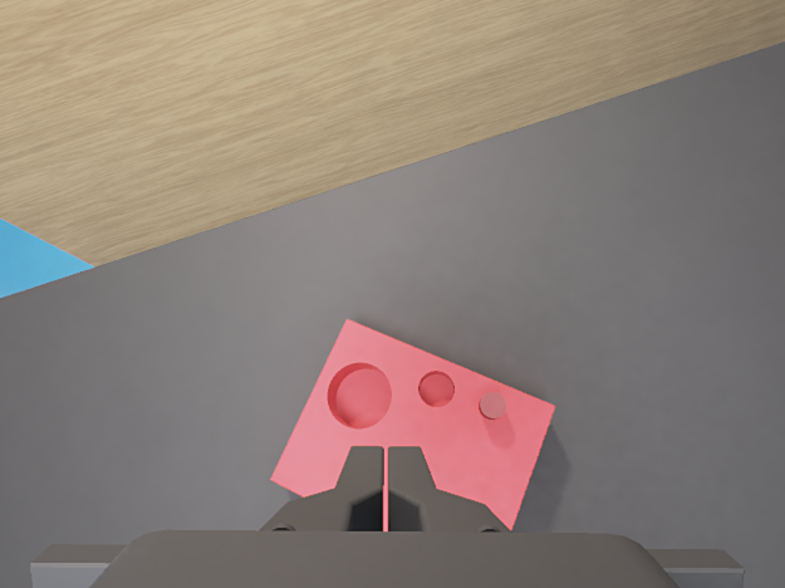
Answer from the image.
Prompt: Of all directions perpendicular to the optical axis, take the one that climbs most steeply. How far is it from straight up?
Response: about 71°

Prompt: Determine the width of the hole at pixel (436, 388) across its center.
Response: about 0.026 m

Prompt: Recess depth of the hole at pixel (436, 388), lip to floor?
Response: about 0.018 m

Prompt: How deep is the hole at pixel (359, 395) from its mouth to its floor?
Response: about 0.031 m

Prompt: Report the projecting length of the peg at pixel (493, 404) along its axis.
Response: about 0.017 m

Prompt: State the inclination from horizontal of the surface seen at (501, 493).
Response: about 0°

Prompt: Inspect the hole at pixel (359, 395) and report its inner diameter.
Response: about 0.048 m

